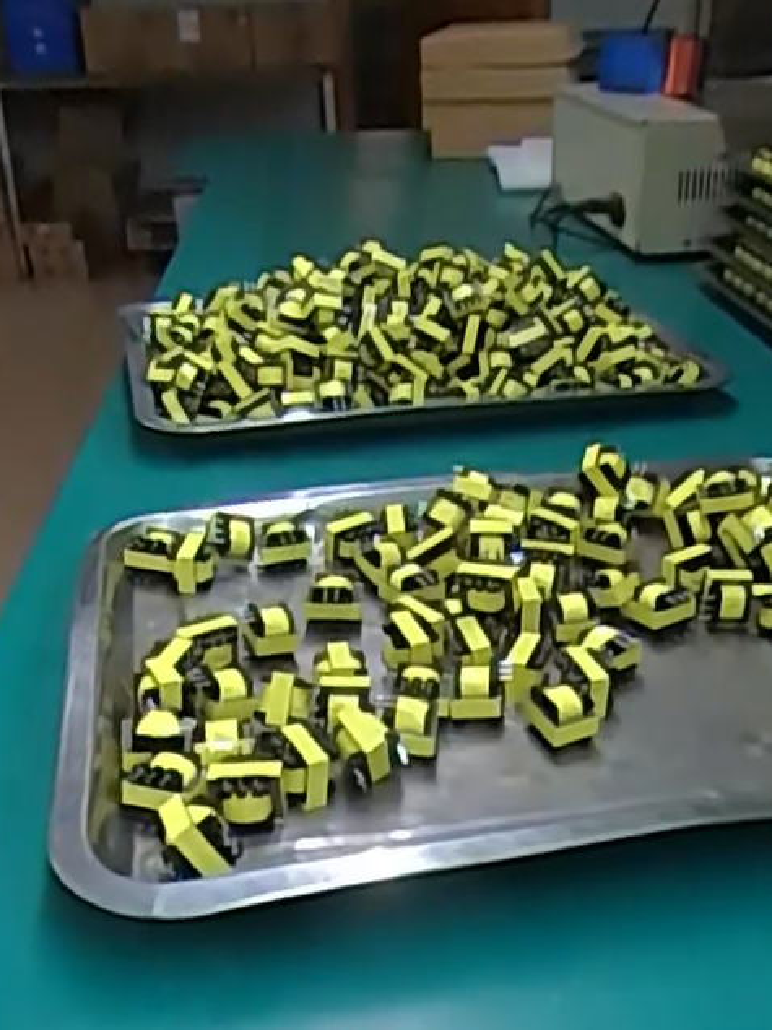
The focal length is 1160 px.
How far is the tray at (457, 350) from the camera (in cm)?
80.3
